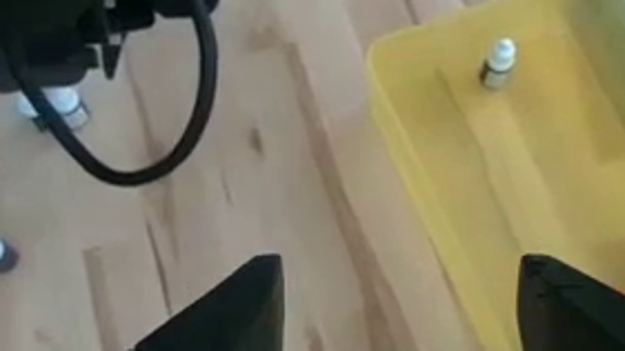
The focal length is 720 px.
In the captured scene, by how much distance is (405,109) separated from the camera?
1.693 ft

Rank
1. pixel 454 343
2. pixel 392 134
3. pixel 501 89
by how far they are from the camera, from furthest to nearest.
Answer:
pixel 501 89, pixel 392 134, pixel 454 343

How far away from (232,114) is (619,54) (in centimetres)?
27.8

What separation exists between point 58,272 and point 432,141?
26.3 cm

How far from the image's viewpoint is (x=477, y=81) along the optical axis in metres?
0.525

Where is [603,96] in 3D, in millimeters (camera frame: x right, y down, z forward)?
(214, -58, 521)

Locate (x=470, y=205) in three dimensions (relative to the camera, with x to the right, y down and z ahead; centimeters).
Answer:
(10.8, 2.0, 49.2)

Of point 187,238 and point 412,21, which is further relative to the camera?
point 412,21

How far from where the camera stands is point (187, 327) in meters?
0.081

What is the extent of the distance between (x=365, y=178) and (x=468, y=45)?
121mm

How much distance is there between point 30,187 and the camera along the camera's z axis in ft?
1.605

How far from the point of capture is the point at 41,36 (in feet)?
0.971

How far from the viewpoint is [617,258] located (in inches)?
18.90

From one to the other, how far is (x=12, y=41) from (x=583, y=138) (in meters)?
0.384

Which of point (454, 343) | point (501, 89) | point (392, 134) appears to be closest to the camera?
point (454, 343)

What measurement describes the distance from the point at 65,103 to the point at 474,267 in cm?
28.9

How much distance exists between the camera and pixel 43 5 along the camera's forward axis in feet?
0.897

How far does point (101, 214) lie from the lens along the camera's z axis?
0.484m

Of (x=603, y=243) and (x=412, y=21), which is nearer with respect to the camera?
(x=603, y=243)

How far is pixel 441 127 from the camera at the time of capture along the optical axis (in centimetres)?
51.1

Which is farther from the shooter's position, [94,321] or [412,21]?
[412,21]

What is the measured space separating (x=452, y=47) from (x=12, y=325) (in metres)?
0.342

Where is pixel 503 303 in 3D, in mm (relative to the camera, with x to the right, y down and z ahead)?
(126, 83, 470)
